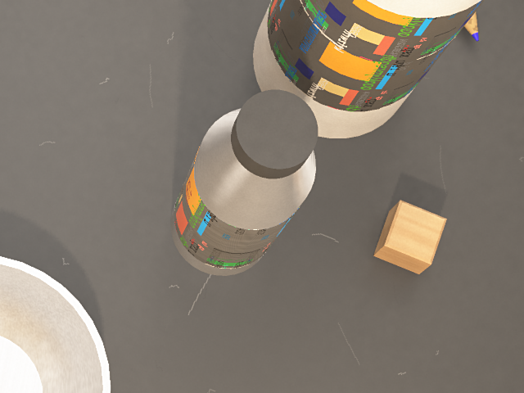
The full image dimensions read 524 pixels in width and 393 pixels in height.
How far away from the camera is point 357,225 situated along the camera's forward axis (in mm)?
689

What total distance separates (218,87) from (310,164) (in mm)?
133

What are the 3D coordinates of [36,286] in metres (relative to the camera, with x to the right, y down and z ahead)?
(-0.094, 0.038, 0.628)

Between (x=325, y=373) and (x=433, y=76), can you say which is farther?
(x=433, y=76)

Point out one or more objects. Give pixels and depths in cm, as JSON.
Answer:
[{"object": "bottle", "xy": [246, 182], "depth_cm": 55.9}]

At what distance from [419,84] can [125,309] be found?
17.7cm

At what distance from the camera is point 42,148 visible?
67.4 cm

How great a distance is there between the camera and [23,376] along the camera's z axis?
2.107ft

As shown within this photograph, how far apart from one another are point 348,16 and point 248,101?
6.0 cm

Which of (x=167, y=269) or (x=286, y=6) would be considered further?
(x=167, y=269)

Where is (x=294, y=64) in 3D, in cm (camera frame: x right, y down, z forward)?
(1.4, -5.6, 64.2)

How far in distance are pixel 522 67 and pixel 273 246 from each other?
15.3 centimetres

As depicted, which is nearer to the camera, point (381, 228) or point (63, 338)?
point (63, 338)

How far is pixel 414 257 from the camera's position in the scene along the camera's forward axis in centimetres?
66.7

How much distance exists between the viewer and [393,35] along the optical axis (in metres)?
0.574

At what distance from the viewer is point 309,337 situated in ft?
2.203

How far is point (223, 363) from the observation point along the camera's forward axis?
2.172ft

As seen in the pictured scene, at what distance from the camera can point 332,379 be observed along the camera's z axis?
2.192 ft
